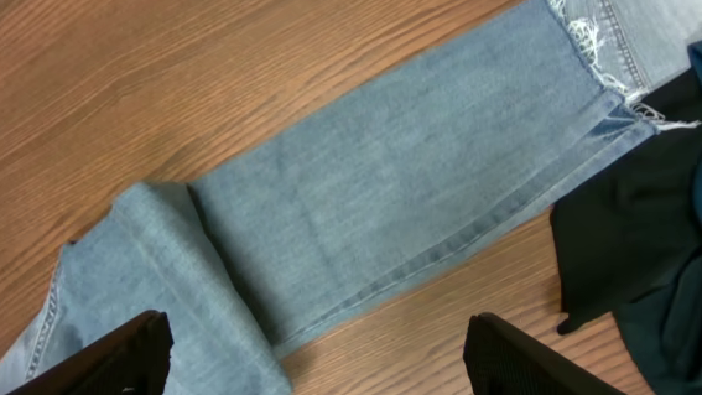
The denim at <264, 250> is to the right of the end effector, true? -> No
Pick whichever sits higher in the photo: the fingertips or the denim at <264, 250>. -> The denim at <264, 250>
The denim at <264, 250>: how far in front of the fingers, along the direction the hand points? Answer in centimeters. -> 26.6
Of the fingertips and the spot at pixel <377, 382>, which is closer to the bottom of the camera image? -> The spot at pixel <377, 382>
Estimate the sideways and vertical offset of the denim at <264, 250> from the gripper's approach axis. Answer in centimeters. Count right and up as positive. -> (-5.4, -15.2)
